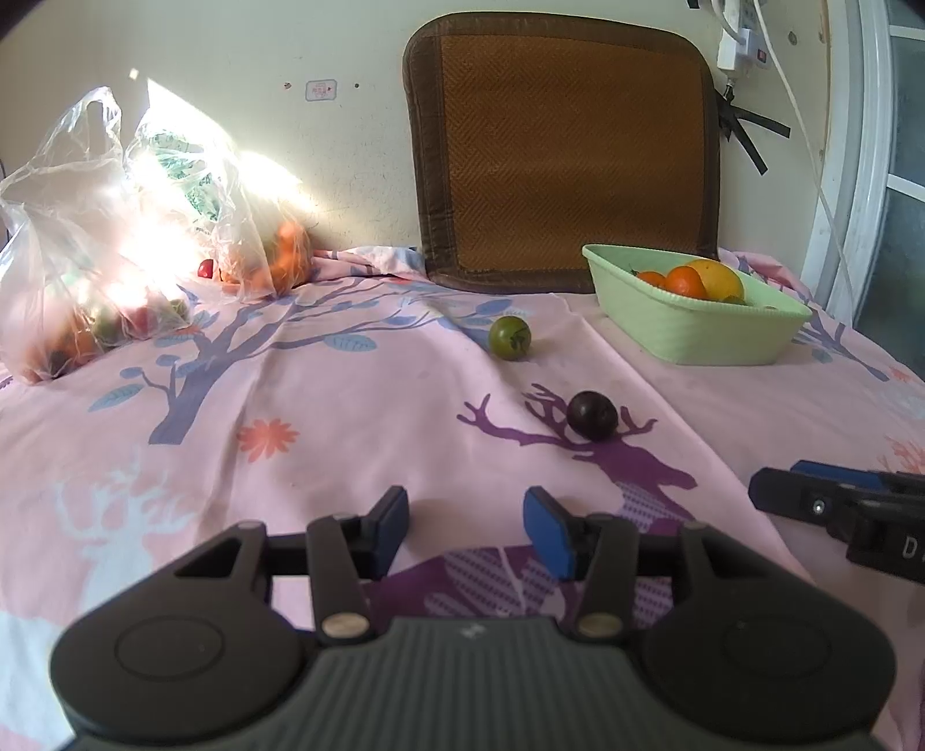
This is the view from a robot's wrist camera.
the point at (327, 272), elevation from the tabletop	0.0 cm
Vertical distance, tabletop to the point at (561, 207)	6.9 cm
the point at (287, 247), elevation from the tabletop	3.1 cm
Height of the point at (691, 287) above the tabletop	5.2 cm
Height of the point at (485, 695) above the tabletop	7.2 cm
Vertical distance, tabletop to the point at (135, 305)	2.9 cm
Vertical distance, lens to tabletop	12.8 cm
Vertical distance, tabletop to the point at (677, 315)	3.9 cm
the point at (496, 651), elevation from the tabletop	6.9 cm
